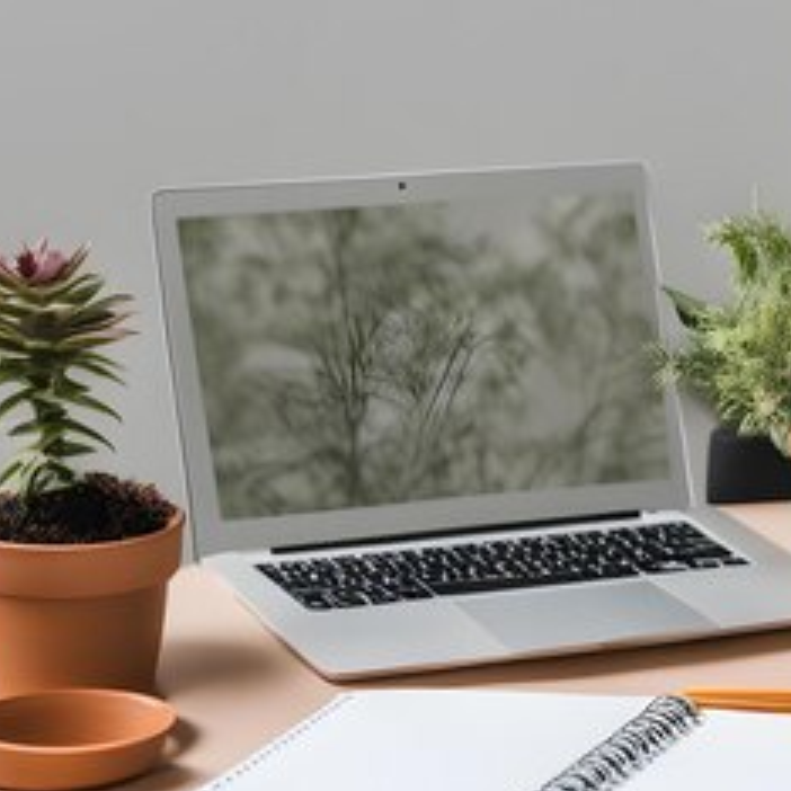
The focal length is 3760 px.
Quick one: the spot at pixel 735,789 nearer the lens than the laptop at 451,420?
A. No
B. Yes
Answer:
B
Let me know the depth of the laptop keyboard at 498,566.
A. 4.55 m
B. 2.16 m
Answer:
B
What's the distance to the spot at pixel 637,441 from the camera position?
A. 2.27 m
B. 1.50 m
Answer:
A
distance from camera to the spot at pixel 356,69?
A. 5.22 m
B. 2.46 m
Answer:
B
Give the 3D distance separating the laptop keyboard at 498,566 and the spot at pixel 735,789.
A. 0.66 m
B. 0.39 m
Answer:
B
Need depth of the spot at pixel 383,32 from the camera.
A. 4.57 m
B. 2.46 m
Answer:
B
